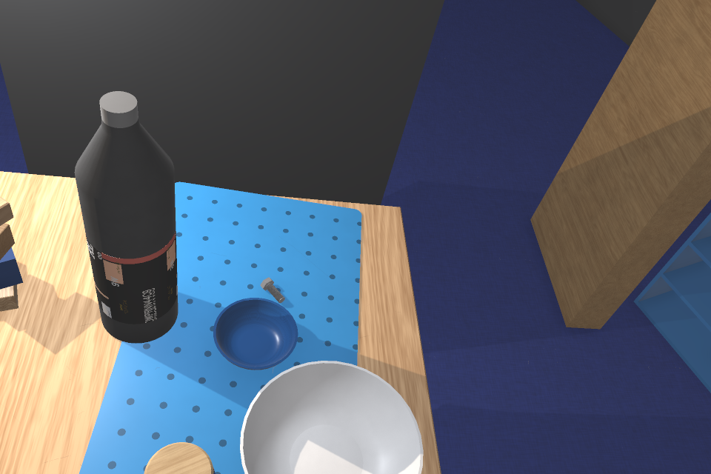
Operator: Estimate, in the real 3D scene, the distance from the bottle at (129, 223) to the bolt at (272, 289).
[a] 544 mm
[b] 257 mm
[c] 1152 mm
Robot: b
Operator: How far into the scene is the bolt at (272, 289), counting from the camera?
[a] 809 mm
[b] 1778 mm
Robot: a
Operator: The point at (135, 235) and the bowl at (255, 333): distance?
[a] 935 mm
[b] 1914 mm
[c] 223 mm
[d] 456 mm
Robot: c
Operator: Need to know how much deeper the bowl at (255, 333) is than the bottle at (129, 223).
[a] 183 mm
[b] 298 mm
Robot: a
